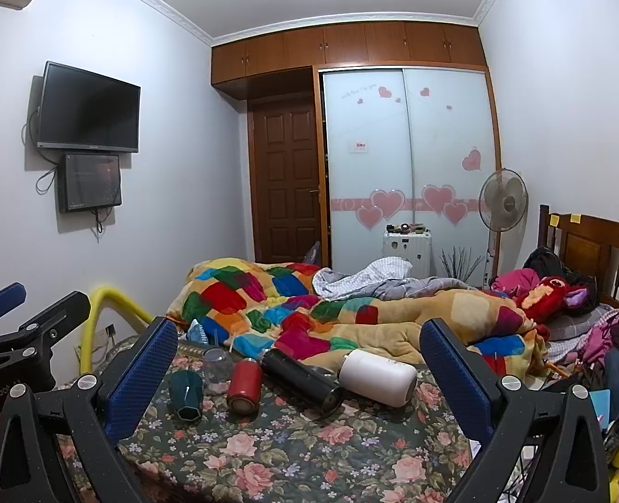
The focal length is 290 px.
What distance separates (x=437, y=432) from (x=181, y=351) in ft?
2.520

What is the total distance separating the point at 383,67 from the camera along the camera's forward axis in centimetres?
200.3

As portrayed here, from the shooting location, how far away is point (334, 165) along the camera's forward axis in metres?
2.329

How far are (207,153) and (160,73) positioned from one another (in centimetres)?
90.3

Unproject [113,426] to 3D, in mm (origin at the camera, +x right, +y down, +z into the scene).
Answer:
(-57, 53, 58)

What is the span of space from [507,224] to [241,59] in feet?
8.667

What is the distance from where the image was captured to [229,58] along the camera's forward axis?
2250mm

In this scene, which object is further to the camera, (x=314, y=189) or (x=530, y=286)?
(x=314, y=189)

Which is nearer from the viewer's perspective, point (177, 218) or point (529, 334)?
point (529, 334)

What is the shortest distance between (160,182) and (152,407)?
5.649ft

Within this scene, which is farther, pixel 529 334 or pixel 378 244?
pixel 378 244

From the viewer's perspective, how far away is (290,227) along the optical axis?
123.55 inches

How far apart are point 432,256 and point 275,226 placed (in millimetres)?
1706

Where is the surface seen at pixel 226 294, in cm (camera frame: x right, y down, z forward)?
(-31.5, 16.3, 105.8)

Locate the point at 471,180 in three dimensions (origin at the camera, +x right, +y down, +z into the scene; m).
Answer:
(1.350, -0.573, 2.079)

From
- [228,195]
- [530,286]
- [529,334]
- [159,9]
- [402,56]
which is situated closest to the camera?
[529,334]

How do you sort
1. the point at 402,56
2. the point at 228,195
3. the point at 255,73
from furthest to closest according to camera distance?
the point at 228,195
the point at 255,73
the point at 402,56

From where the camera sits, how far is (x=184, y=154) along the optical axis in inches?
81.43

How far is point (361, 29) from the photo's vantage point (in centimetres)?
195.0

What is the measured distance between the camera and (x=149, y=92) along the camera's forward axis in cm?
155.5

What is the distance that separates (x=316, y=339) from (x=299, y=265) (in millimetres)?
620

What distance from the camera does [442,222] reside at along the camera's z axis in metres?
2.205

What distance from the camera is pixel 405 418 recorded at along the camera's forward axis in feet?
1.419
